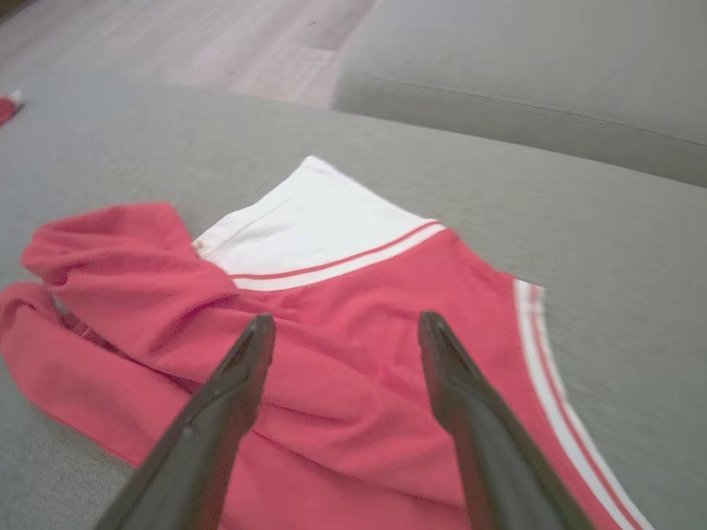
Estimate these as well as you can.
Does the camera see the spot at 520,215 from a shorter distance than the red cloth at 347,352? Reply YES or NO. NO
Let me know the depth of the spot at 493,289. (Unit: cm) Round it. 25 centimetres
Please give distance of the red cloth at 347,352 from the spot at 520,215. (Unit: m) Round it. 0.18 metres
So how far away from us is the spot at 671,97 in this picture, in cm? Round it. 43 centimetres
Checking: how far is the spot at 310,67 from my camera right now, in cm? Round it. 119 centimetres
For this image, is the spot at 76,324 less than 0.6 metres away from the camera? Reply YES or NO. YES
